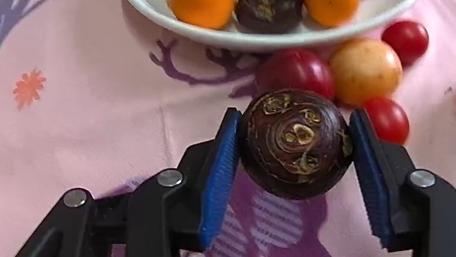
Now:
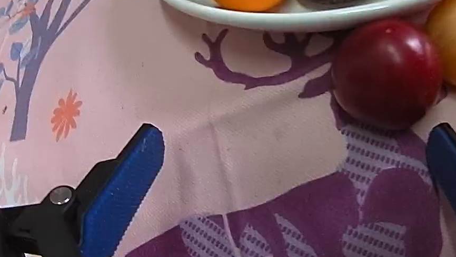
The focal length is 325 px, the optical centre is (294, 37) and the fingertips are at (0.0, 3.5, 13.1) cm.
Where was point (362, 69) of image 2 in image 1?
[278, 83]
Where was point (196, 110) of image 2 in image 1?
[149, 97]
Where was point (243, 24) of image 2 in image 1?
[194, 36]
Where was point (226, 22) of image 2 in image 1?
[181, 33]
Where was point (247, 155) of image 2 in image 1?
[185, 135]
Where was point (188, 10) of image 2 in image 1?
[154, 18]
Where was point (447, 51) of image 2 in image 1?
[341, 77]
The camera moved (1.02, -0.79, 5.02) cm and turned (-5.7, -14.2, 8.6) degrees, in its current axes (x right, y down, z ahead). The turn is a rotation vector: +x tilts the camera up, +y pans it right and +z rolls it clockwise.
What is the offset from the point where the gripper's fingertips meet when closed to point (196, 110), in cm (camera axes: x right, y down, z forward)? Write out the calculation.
In image 1: (149, 97)
Lens distortion: too large to triangulate
Depth ~ 14.4 cm
Right of the camera ~ -4.6 cm
Down from the camera ~ 3.4 cm
Offset = (right, down, depth) - fingertips = (-4.6, 3.4, 14.4) - (0.0, 3.5, 13.1) = (-4.6, -0.1, 1.3) cm
Between the fingers? maybe
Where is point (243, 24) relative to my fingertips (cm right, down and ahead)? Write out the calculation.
In image 1: (194, 36)
Lens distortion: too large to triangulate
Depth ~ 12.6 cm
Right of the camera = (x - centre x) * depth / focal length = (243 - 294) * 12.6 / 325 = -2.0 cm
Down from the camera = (y - centre y) * depth / focal length = (24 - 37) * 12.6 / 325 = -0.5 cm
Offset = (right, down, depth) - fingertips = (-2.0, -0.5, 12.6) - (0.0, 3.5, 13.1) = (-2.0, -4.0, -0.5) cm
Between the fingers? no
